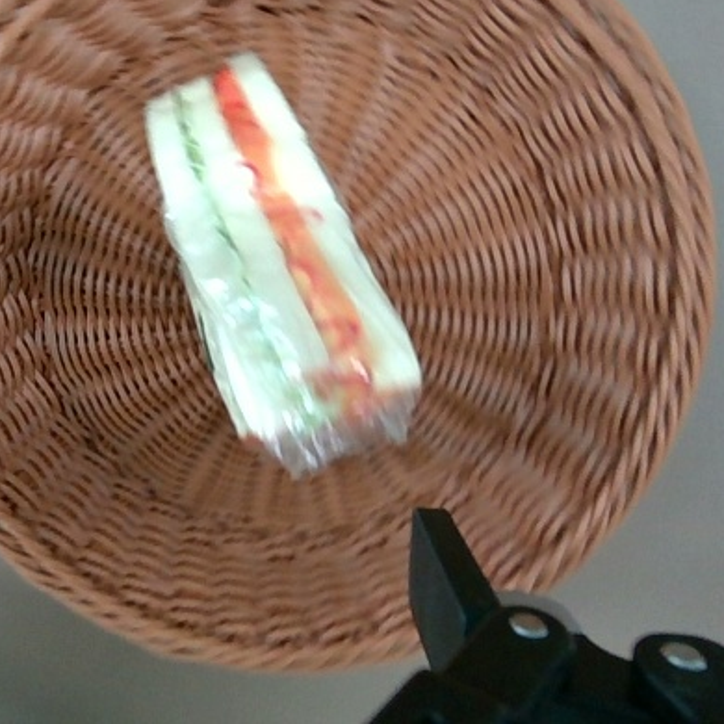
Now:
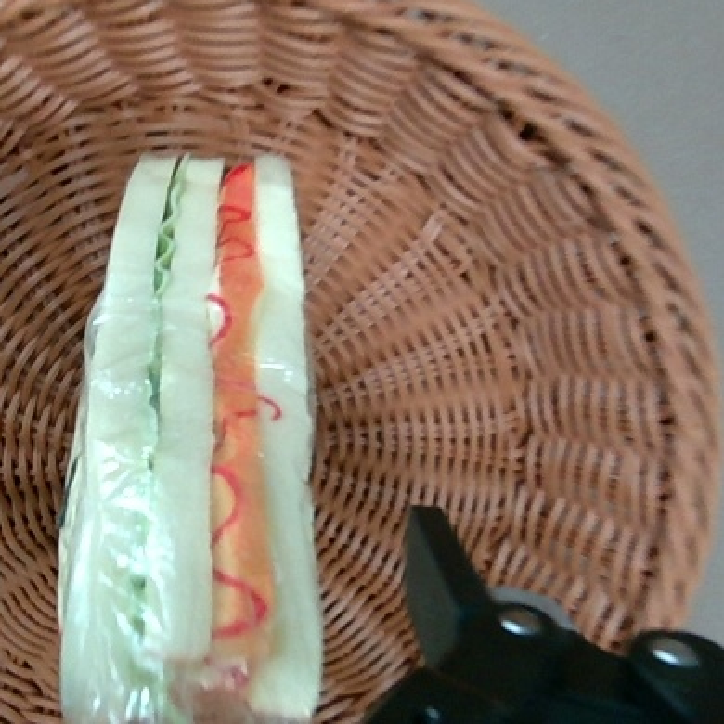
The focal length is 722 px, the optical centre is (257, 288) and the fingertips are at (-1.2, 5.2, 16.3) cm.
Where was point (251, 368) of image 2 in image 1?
[287, 195]
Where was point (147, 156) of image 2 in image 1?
[151, 101]
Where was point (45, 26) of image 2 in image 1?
[36, 41]
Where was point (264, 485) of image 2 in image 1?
[326, 260]
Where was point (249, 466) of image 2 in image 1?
[312, 253]
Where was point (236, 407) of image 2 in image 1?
[287, 223]
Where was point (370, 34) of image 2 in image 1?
out of view
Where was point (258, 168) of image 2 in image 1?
[235, 67]
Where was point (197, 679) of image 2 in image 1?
[330, 380]
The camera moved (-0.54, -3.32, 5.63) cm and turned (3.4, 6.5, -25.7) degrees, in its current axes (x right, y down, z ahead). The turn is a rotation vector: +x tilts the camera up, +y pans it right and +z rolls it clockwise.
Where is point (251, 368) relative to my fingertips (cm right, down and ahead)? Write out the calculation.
Match in image 1: (287, 195)
Lens distortion: small
Corrected for the turn = (287, 195) rotated by (-3.4, -6.5, 25.7) degrees = (235, 241)
Parallax in y = 241 − 368 = -127 px
Pixels from centre = 241 − 288 = -47 px
Depth = (focal length × move down − pixels from centre × move ahead) / parallax = (722 × (-3.32) − (-47) × 5.63) / (-127) = (-2397.04 − (-264.61)) / (-127) = -2132.43 / (-127) = 16.8 cm
Right of the camera = (x − centre x) × depth / focal length = (251 − 257) × 16.8 / 722 = -0.1 cm
Down from the camera = (y − centre y) × depth / focal length = (368 − 288) × 16.8 / 722 = 1.9 cm
From the fingertips = (right, down, depth) − fingertips = (-0.1, 1.9, 16.8) − (-1.2, 5.2, 16.3) = (1.1, -3.3, 0.5) cm
Would closing now pinch that exact spot? no
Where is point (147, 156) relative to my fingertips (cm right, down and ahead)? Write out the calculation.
Match in image 1: (151, 101)
Lens distortion: small
Corrected for the turn = (151, 101) rotated by (-3.4, -6.5, 25.7) degrees = (154, 97)
Parallax in y = 97 − 156 = -59 px
Pixels from centre = 97 − 288 = -191 px
Depth = (focal length × move down − pixels from centre × move ahead) / parallax = (722 × (-3.32) − (-191) × 5.63) / (-59) = (-2397.04 − (-1075.33)) / (-59) = -1321.71 / (-59) = 22.4 cm
Right of the camera = (x − centre x) × depth / focal length = (147 − 257) × 22.4 / 722 = -3.4 cm
Down from the camera = (y − centre y) × depth / focal length = (156 − 288) × 22.4 / 722 = -4.1 cm
From the fingertips = (right, down, depth) − fingertips = (-3.4, -4.1, 22.4) − (-1.2, 5.2, 16.3) = (-2.2, -9.3, 6.1) cm
Would closing now pinch that exact spot? no
